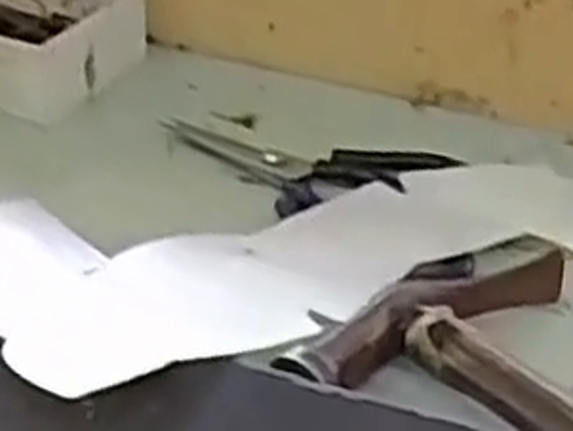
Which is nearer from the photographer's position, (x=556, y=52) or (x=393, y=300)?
(x=393, y=300)

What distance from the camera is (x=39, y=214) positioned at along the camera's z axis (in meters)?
0.53

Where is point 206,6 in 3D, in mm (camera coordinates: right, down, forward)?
(-47, -122, 711)

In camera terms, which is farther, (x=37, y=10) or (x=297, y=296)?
(x=37, y=10)

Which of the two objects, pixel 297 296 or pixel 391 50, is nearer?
pixel 297 296

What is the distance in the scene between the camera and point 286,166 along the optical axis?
604 millimetres

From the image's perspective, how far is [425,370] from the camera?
0.48 meters

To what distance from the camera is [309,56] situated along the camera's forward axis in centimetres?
70.1

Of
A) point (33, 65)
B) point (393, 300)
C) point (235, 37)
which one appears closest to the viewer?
point (393, 300)

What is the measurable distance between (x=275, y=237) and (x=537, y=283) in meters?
0.12

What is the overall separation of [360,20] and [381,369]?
0.26 meters

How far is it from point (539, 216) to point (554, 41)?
0.319 ft

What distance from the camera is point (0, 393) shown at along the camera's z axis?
422 millimetres

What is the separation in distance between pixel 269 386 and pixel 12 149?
27.2cm

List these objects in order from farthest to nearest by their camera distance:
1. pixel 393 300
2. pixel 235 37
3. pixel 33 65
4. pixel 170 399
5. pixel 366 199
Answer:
pixel 235 37
pixel 33 65
pixel 366 199
pixel 393 300
pixel 170 399

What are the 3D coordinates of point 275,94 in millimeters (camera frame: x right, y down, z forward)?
(-7, -70, 702)

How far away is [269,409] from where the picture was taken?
0.43m

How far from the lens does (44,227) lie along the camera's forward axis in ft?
1.71

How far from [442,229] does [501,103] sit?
13.9 centimetres

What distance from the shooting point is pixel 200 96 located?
0.70 metres

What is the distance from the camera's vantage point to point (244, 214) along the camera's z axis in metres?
0.60

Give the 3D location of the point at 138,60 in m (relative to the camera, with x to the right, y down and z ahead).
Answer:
(-0.086, -0.090, 0.712)

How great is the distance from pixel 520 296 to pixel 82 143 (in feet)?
0.85
